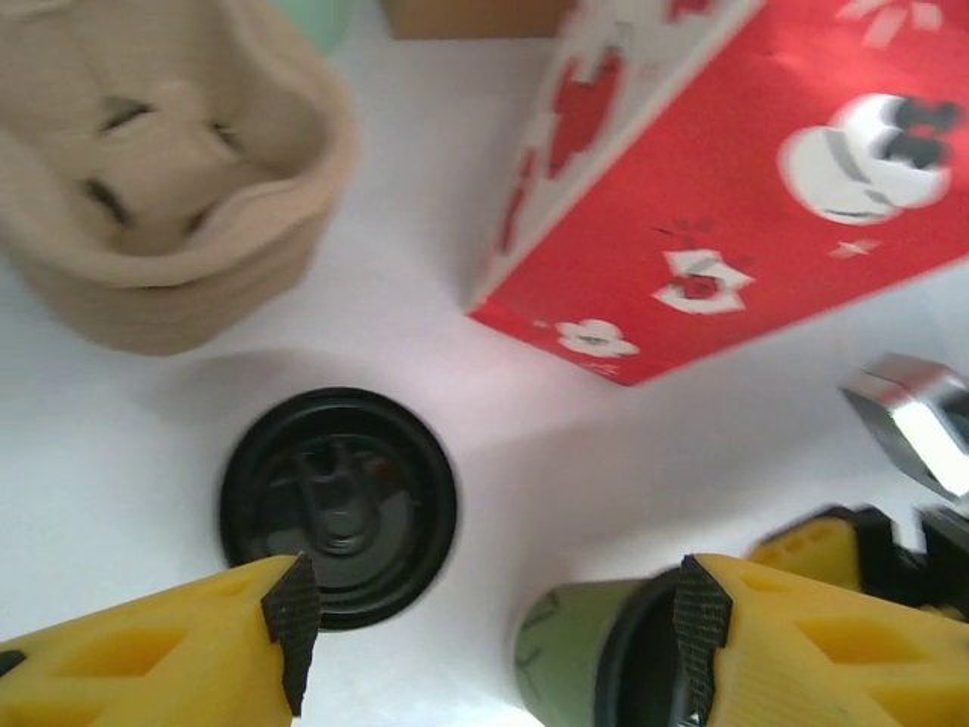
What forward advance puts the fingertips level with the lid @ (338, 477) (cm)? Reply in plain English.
Projected onto the approach axis, the distance from the fingertips to the lid @ (338, 477) comes to 12.5 centimetres.

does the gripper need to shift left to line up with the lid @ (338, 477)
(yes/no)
Yes.

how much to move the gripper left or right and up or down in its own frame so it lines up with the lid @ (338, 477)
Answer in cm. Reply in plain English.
To center the lid @ (338, 477) on the tool axis, the gripper moves 6.1 centimetres to the left and 7.3 centimetres down.

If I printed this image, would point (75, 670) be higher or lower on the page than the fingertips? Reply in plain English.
Point (75, 670) is lower in the image.

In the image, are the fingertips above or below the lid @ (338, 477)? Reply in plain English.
In the image, the fingertips are below the lid @ (338, 477).

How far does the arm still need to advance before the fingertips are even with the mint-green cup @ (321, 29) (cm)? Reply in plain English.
To be level with the mint-green cup @ (321, 29), the gripper must still advance 28.7 centimetres.

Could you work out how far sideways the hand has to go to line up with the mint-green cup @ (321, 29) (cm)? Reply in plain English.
For the fingers to line up with the mint-green cup @ (321, 29), the hand should shift 9.0 centimetres to the left.

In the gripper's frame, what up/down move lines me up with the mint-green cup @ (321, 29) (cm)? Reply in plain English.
For the arm to point straight at the mint-green cup @ (321, 29), its up/down shift in the gripper frame is 9.5 centimetres up.

